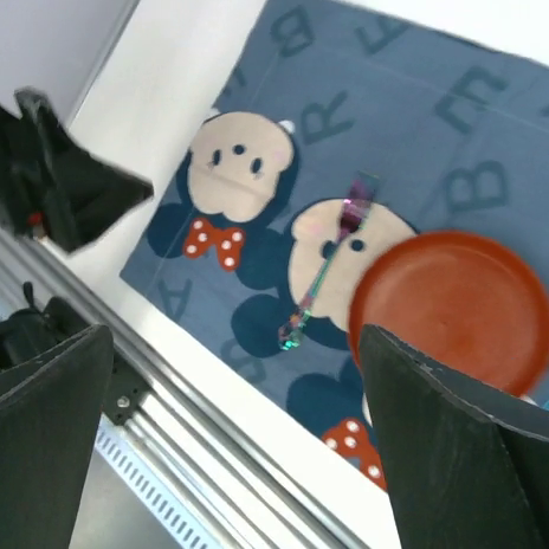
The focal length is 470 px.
- Where is the spoon seen at (357,202) left-right relative to the gripper fingers, and how far?
- right: 12.0 centimeters
- Tell me the distance from the viewpoint to the spoon seen at (357,202).
- approximately 47.9 centimeters
